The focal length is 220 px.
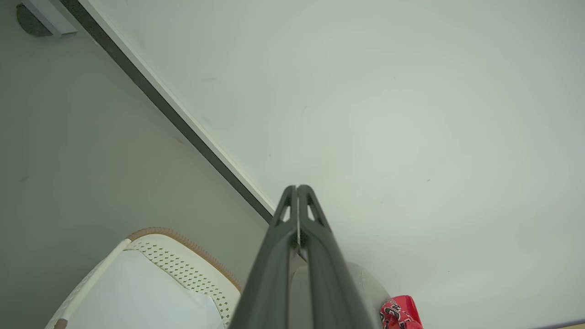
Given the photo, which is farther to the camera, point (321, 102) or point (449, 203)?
point (449, 203)

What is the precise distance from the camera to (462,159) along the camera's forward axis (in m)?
0.657

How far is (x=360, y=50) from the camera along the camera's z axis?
525 millimetres

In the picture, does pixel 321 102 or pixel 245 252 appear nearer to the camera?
pixel 321 102

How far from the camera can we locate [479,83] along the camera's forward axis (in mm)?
534

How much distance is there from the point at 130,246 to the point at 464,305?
1492mm

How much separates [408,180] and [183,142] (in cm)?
73.2

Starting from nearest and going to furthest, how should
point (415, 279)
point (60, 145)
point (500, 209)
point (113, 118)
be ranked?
point (60, 145) → point (113, 118) → point (500, 209) → point (415, 279)

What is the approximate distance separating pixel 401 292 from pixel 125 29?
1469 millimetres

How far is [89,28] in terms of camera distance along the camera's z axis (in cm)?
54.2

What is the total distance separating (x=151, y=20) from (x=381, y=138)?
68.0 centimetres

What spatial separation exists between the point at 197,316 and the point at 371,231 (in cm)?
66.0

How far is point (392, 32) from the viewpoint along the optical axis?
498 millimetres

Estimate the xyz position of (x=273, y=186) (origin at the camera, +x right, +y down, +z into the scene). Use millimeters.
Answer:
(-70, 44, 795)

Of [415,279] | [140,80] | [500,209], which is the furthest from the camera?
[415,279]

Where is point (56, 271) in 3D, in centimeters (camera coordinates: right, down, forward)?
(-39.0, 16.1, 34.3)

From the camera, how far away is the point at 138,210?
0.500 m

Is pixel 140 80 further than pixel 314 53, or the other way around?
pixel 140 80

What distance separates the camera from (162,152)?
62.1 centimetres

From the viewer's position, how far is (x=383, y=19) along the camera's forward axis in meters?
0.486

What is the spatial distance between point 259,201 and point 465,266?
92.1 cm

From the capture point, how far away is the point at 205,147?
28.56 inches

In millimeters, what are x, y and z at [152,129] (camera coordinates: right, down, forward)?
(-397, -127, 621)
